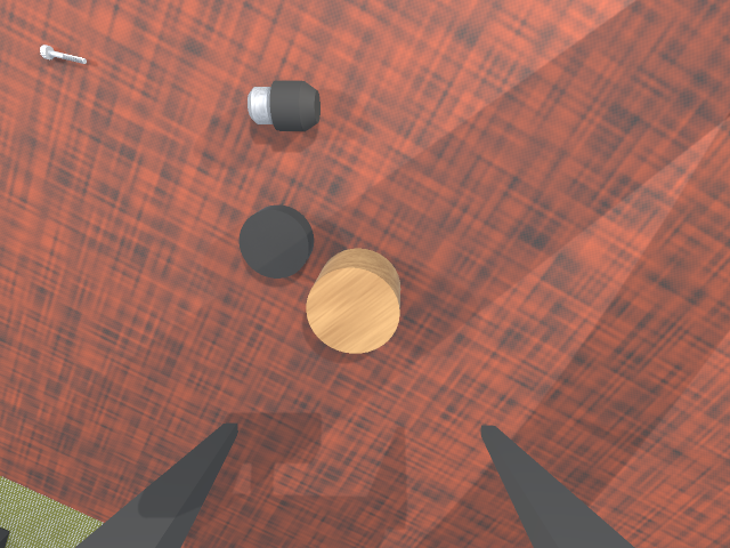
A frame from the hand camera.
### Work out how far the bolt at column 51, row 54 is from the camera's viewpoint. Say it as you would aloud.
Twenty-four centimetres.

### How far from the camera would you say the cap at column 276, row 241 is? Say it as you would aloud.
Twenty-five centimetres.

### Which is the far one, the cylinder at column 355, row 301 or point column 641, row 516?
Point column 641, row 516.

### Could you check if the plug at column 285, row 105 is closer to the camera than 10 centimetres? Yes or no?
No.

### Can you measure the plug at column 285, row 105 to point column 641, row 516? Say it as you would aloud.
Thirty-eight centimetres.

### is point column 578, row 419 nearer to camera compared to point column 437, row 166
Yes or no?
No.

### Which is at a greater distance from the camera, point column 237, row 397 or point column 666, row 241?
Point column 237, row 397.

